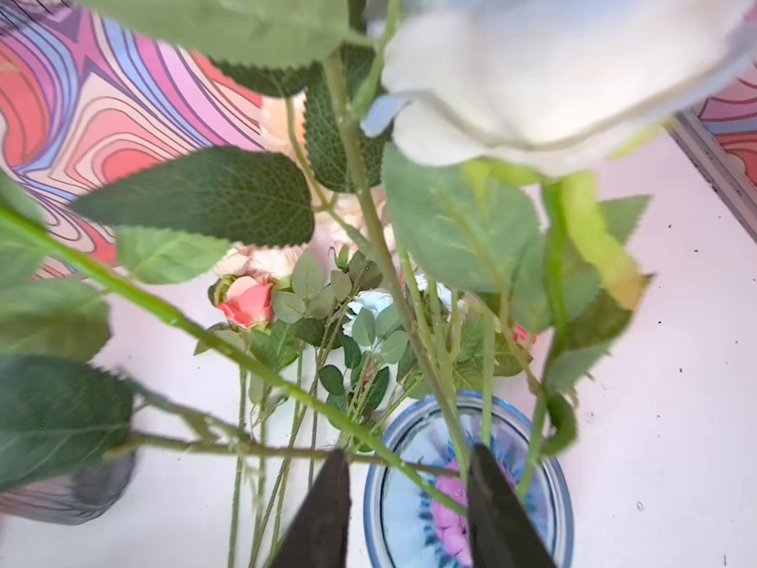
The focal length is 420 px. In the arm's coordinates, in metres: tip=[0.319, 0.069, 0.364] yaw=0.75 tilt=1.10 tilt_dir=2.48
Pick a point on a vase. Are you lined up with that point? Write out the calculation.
Vase: pixel (552, 504)
Where the gripper would land if it went straight down: (514, 520)
Offset right in the image ≈ 0.033 m
Offset up in the image ≈ -0.001 m
Image right, in the arm's axes = (cos(yaw), sin(yaw)) = (cos(0.75), sin(0.75)) = (0.732, 0.682)
Image up, in the arm's axes = (-sin(yaw), cos(yaw)) = (-0.682, 0.732)
Move = offset right × image right + offset up × image up = 0.033 × (0.732, 0.682) + (-0.001) × (-0.682, 0.732) = (0.025, 0.022) m
New position = tip + move = (0.319, 0.069) + (0.025, 0.022) = (0.344, 0.091) m
Length of the move = √(0.025² + 0.022²) = 0.033 m
Lined up (within 0.02 m)? 0.033 ≥ 0.02, so no
